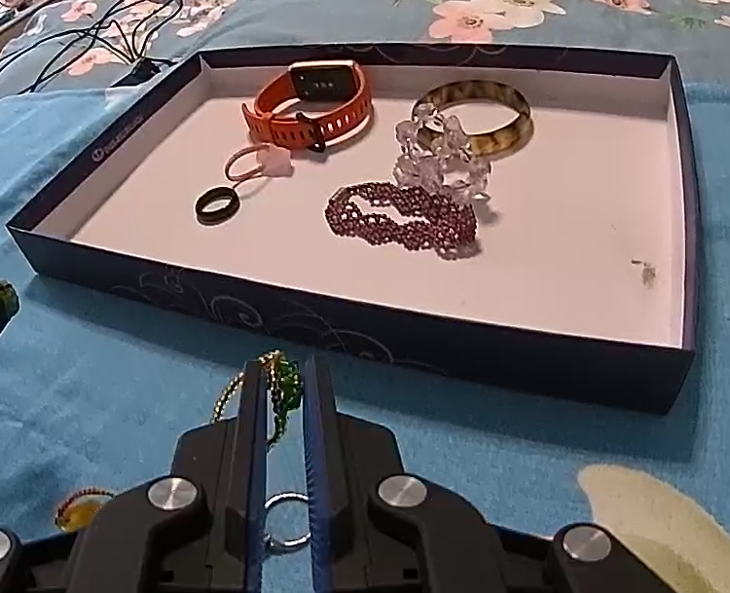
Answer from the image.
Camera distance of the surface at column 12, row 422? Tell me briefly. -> Its depth is about 8.3 inches.
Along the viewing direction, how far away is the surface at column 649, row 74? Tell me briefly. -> Approximately 10.4 inches.
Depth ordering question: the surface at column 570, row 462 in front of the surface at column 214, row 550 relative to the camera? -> no
